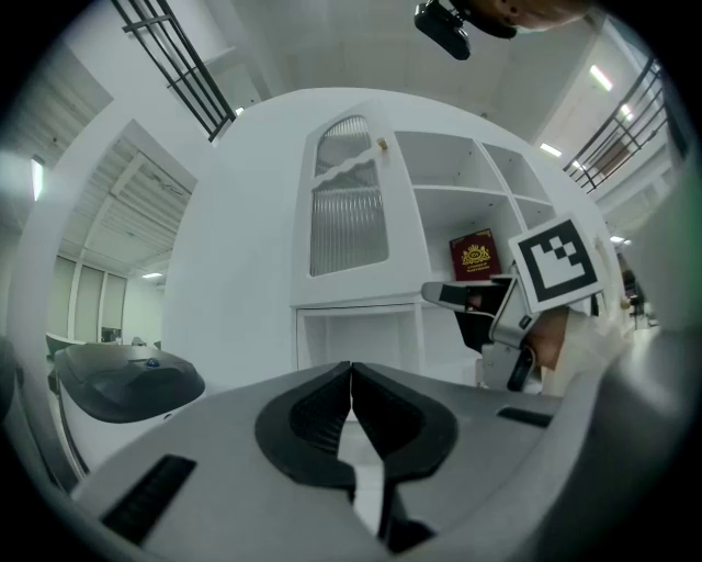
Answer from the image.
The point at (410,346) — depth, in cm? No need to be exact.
40 cm

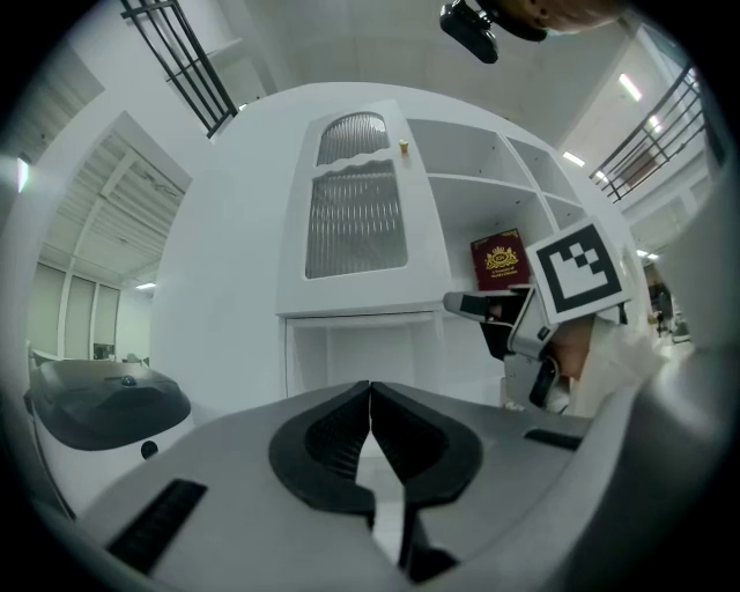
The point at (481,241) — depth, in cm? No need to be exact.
51 cm

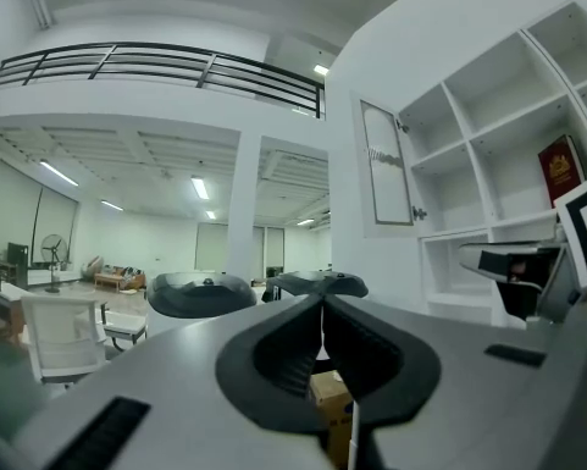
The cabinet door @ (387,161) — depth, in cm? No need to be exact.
65 cm

